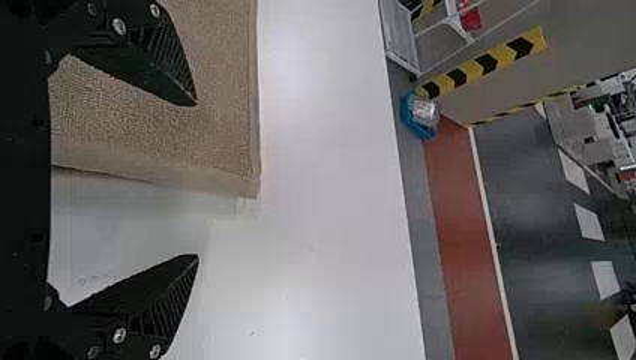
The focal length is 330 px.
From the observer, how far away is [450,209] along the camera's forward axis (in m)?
2.28

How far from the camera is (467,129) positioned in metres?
2.88

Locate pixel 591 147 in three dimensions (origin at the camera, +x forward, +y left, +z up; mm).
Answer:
(6596, -5498, 631)

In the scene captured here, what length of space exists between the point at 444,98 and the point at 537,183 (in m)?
2.64

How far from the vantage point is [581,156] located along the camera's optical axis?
21.743ft

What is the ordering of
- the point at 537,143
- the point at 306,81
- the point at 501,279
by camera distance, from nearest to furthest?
1. the point at 306,81
2. the point at 501,279
3. the point at 537,143

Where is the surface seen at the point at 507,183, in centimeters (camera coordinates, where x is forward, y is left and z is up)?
(328.5, -187.5, -5.2)

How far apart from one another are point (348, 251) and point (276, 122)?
0.494ft

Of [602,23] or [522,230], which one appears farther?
[522,230]

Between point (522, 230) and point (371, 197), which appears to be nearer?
point (371, 197)

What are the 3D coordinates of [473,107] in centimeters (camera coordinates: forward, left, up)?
(246.4, -114.2, 54.2)

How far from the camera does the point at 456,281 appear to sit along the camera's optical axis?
2.09 meters

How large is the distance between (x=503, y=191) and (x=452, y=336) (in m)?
1.79

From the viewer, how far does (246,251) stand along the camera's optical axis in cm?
26.4

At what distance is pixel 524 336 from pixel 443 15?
2.56 metres

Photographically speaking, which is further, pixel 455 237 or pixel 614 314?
pixel 614 314

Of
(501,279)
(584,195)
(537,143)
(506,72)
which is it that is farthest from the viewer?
(584,195)

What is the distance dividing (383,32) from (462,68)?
0.56 m

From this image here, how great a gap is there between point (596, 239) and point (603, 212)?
6.248 ft

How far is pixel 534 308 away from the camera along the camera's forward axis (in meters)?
2.92

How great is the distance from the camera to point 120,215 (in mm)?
214

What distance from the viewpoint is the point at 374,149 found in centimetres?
41.5

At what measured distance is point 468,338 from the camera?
2.01 m
